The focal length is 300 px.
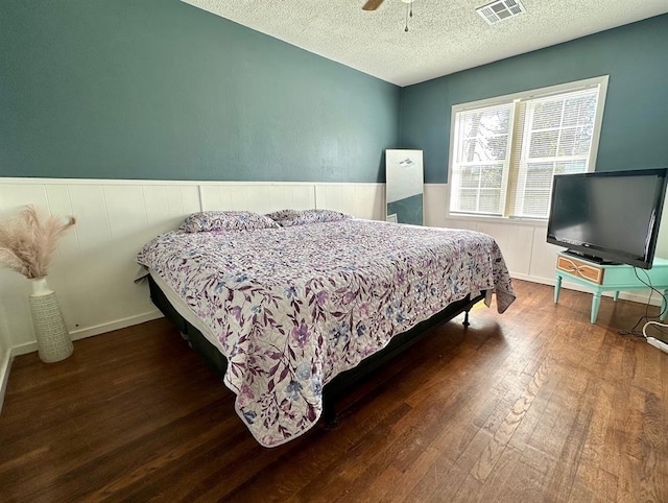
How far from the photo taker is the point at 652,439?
4.34ft

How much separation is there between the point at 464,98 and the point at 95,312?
4.50 meters

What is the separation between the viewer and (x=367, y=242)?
2.05 meters

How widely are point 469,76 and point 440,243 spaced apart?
2.93 meters

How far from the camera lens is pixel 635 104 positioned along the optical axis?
9.07 feet

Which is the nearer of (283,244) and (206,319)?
(206,319)

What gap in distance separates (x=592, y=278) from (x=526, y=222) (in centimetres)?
126

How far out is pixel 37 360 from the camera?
195 centimetres

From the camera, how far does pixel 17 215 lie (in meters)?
1.93

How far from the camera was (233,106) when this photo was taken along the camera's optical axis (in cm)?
283

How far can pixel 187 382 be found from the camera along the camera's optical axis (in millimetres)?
1744

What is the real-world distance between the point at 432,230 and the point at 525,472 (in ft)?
5.57

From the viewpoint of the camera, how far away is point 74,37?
2.01 metres

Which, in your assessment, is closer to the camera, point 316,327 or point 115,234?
point 316,327

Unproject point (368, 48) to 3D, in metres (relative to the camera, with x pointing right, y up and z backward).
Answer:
(0.37, 2.17, -3.23)

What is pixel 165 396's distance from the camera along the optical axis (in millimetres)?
1632

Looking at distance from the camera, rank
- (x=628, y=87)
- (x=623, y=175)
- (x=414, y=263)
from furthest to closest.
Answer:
(x=628, y=87) → (x=623, y=175) → (x=414, y=263)

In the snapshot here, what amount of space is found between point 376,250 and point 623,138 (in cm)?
288

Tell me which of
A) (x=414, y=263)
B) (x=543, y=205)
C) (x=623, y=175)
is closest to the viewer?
(x=414, y=263)

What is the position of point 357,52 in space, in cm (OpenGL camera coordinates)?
(26, 219, -334)

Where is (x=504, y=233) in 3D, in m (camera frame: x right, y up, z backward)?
(2.10, 0.22, -3.73)

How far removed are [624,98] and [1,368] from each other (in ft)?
16.9

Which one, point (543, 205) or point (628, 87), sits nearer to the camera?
point (628, 87)
